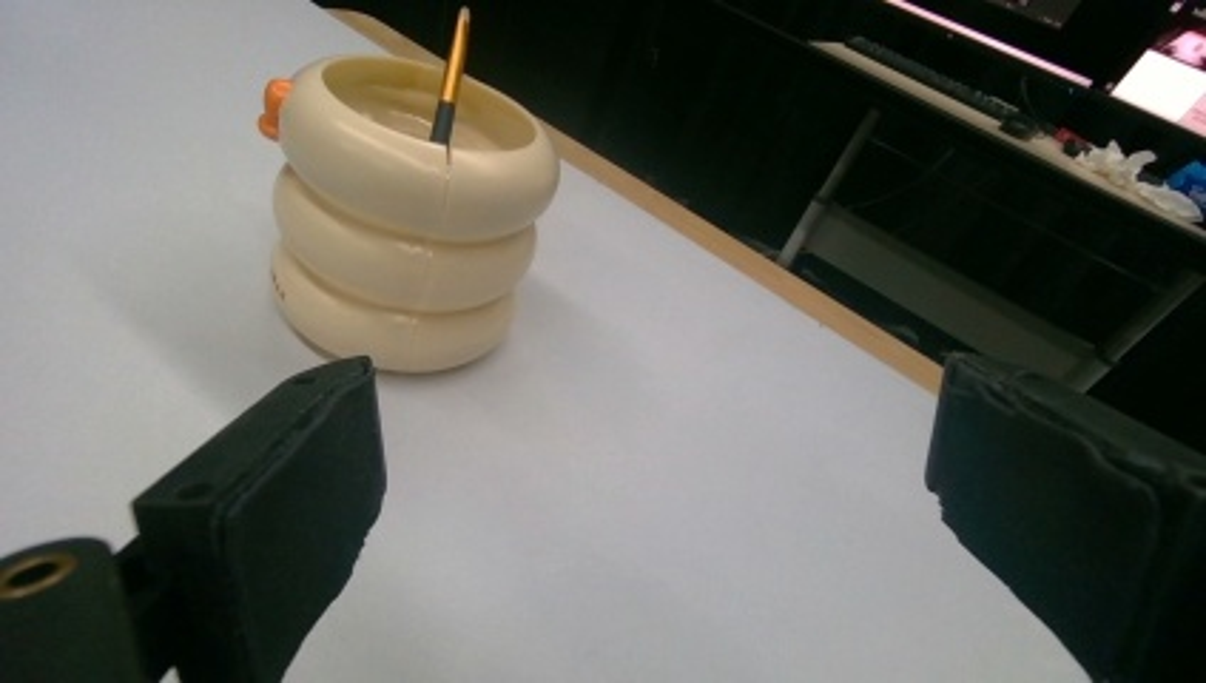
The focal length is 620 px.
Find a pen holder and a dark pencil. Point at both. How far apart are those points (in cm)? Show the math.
Pen holder: at (408, 212), depth ≈ 20.5 cm
Dark pencil: at (445, 109), depth ≈ 23.7 cm
Gap in the image plane ≈ 4.6 cm
Depth gap = 23.7 - 20.5 = 3.2 cm
Total distance = √(gap in the image plane² + depth gap²) = √(4.6² + 3.2²) = 5.6 cm
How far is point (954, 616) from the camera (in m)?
0.264
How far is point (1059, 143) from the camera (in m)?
1.314
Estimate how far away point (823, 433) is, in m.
0.333
